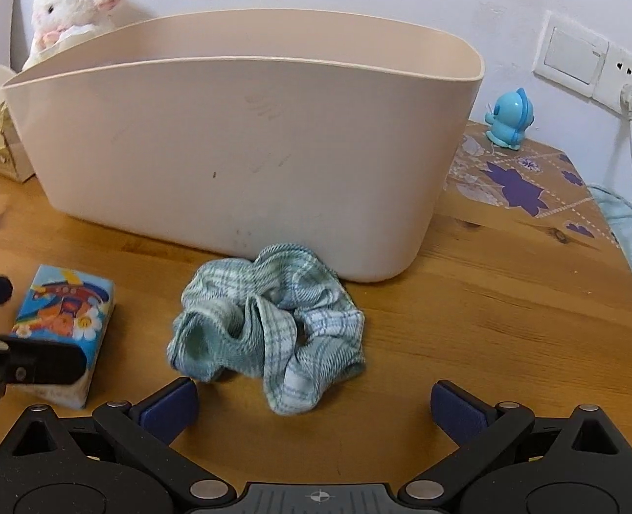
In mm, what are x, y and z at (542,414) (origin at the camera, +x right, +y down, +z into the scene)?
(115, 75, 146)

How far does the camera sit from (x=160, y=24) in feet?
0.928

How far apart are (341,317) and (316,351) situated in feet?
0.079

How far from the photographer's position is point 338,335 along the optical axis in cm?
15.5

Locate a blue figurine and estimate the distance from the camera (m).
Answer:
(508, 121), 0.339 m

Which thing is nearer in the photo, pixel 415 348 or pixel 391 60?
pixel 415 348

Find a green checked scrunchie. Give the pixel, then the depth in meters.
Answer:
[269, 327], 0.135 meters

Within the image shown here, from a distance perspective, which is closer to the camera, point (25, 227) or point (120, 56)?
point (25, 227)

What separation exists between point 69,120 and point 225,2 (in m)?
0.334

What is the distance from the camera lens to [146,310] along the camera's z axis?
0.181 metres

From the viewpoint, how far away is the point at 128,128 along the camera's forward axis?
0.145 m

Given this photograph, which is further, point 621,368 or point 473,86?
point 621,368

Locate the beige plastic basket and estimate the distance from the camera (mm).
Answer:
(249,160), 145 mm

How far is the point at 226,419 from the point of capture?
141mm

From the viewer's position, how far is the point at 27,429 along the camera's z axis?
0.062 metres

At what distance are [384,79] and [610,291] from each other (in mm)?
240

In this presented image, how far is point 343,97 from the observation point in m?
0.116

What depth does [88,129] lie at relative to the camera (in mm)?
151

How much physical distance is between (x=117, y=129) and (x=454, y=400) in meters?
0.181

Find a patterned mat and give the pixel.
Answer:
(513, 185)

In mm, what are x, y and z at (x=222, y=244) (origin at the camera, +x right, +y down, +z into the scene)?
(-50, -7, 193)
